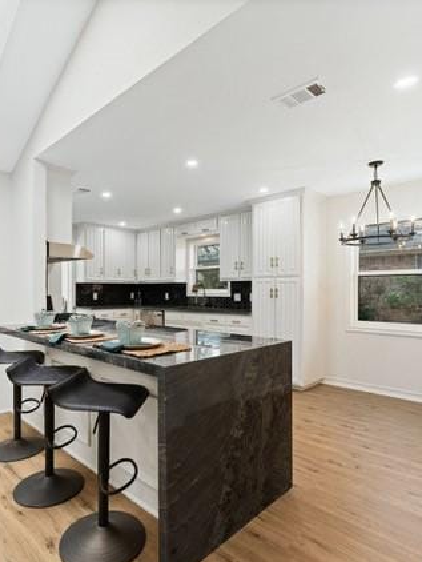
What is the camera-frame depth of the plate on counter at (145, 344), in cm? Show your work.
Opposite edges: (123, 345), (162, 341)
Physical span across the line of sight ≈ 21.7 cm
Span in the image = √((162 - 123)² + (345 - 341)²) = 39 px
Focal length ≈ 350 px
Distance = focal length · physical span / span in the image = 350 · 21.7 / 39 = 194.7 cm
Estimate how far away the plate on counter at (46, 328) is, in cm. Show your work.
Opposite edges: (20, 328), (66, 326)
Physical span across the line of sight ≈ 36.0 cm
Span in the image = √((66 - 20)² + (328 - 326)²) = 46 px
Distance = focal length · physical span / span in the image = 350 · 36.0 / 46 = 273.9 cm
